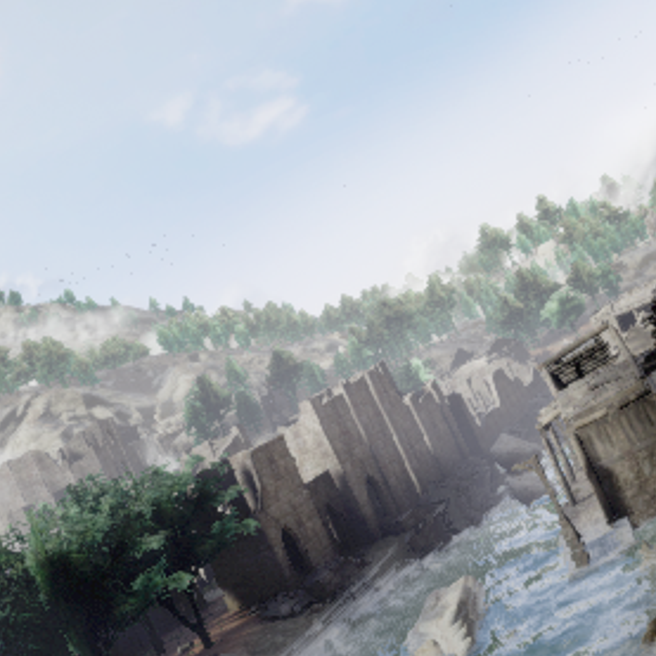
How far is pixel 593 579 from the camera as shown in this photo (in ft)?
115

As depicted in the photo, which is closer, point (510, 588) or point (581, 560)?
point (581, 560)

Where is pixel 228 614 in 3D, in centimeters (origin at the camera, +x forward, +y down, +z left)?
(5664, 2050, 661)

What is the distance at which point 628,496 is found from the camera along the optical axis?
39752mm

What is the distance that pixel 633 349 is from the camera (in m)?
55.8

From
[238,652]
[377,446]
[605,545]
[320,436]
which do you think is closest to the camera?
[605,545]

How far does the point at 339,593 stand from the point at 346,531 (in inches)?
386

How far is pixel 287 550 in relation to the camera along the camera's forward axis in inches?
2391

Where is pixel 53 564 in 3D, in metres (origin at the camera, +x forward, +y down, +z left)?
(40.50, 11.79, 13.26)

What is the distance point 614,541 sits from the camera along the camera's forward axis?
124 feet

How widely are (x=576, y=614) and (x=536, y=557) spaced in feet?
38.0

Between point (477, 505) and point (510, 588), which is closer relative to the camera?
point (510, 588)

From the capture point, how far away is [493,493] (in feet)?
217

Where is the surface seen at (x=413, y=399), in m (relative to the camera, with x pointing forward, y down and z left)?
(75.31, 7.24, -8.91)

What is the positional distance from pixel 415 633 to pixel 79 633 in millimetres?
16255

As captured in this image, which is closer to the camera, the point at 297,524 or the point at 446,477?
the point at 297,524

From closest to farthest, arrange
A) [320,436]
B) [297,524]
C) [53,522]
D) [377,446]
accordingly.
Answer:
[53,522] < [297,524] < [320,436] < [377,446]

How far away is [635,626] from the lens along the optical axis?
27.5 metres

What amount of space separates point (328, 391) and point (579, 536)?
1720 inches

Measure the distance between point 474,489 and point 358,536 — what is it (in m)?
13.2

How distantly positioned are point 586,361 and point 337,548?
26.0 metres

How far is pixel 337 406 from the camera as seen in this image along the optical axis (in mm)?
66457

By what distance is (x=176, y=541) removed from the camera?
49.7 m
